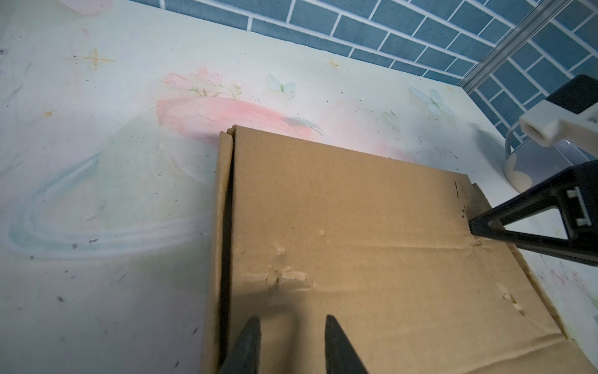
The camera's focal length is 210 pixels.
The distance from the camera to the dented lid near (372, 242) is 15.8 centimetres.
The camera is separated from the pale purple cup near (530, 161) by 36.7 centimetres.
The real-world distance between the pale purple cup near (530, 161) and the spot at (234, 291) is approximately 52.9 centimetres.
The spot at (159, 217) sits 15.6 centimetres from the camera.
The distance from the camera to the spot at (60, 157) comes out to 15.2 centimetres.
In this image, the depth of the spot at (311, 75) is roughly 33.1 centimetres.
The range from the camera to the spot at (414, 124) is 37.6 centimetres.
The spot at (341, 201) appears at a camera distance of 16.4 centimetres.
